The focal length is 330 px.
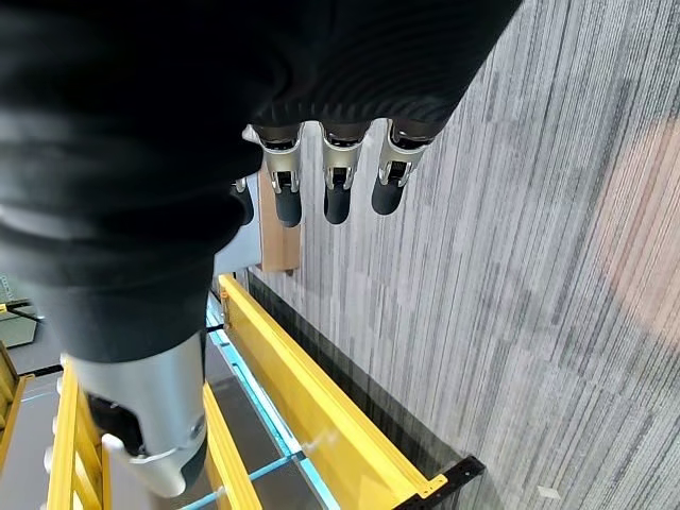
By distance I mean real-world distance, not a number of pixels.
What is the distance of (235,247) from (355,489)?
0.785 m

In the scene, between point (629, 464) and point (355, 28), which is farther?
point (629, 464)

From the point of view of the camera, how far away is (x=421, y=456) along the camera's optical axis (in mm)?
916

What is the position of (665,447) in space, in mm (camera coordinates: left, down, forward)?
(-474, 245, 455)

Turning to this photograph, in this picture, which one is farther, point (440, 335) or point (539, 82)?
point (440, 335)

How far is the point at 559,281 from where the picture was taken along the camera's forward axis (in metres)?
0.523

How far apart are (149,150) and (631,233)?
580mm

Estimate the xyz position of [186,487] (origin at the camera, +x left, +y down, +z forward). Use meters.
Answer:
(0.035, 0.056, 0.087)

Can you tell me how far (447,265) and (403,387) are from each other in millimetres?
394

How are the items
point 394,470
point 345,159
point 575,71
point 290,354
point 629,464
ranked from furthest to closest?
point 290,354, point 394,470, point 629,464, point 575,71, point 345,159

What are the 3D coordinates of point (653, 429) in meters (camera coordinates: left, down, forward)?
(-0.464, 0.223, 0.464)

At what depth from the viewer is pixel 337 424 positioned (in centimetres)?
78.6

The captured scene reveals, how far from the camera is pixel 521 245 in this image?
557 mm

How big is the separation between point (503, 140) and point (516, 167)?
0.049 m

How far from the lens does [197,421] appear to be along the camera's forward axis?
0.259ft

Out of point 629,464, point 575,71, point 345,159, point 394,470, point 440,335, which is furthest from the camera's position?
point 440,335

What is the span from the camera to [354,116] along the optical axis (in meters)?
0.078

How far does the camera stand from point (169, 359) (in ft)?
0.219

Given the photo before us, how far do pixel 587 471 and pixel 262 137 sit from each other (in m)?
0.735

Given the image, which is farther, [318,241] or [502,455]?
[318,241]

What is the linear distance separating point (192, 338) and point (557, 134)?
58.0 cm

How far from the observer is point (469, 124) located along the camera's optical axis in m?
0.576

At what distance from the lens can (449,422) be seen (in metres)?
0.794
